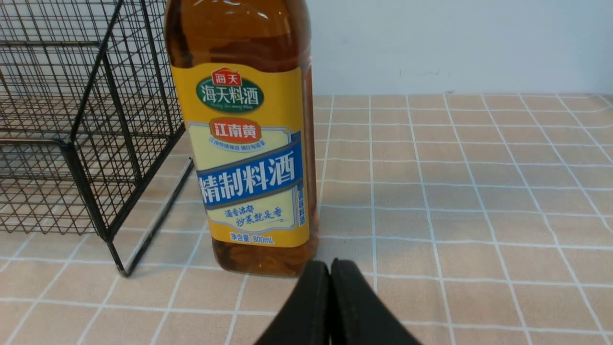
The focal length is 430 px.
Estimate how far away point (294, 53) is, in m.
0.23
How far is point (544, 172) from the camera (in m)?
0.44
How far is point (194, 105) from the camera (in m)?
0.25
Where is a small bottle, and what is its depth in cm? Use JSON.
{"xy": [237, 40], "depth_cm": 22.6}
